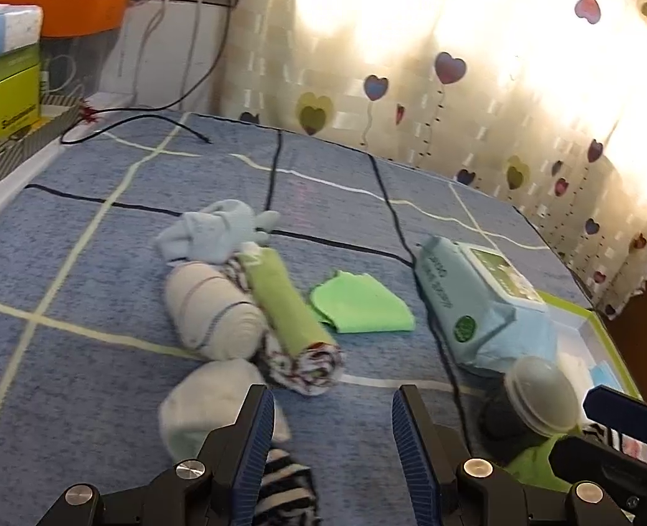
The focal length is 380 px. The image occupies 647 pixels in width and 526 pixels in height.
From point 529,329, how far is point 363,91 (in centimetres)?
48.1

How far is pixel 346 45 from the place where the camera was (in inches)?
22.43

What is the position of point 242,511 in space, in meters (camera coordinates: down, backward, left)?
(0.054, -0.070, 0.018)

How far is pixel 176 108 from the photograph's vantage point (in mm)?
596

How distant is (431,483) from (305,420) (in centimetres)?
17.0

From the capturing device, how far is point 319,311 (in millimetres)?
300

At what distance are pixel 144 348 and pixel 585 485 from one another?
0.814ft

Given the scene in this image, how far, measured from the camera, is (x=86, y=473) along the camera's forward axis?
0.506 feet

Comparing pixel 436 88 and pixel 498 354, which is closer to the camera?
pixel 498 354

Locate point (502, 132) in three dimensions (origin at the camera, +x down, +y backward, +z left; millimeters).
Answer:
(-279, -706, -368)

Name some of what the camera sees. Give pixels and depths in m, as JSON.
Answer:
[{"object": "black-and-white striped sock", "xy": [280, 511], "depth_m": 0.145}, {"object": "cream rolled cloth", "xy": [214, 311], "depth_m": 0.213}, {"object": "green-and-patterned roll", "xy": [298, 329], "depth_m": 0.226}, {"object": "flat green cloth", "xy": [362, 303], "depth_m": 0.315}, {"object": "white sock ball", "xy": [208, 411], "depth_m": 0.172}, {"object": "blue checked table", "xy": [40, 267], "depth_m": 0.249}]

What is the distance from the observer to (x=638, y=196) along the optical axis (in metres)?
0.765

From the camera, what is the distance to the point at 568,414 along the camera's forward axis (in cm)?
22.3

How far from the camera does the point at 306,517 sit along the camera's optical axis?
6.26 inches

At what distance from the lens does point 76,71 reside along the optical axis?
1.658 feet

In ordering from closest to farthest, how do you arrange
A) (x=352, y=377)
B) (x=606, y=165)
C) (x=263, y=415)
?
(x=263, y=415)
(x=352, y=377)
(x=606, y=165)

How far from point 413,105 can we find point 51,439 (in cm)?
74.3
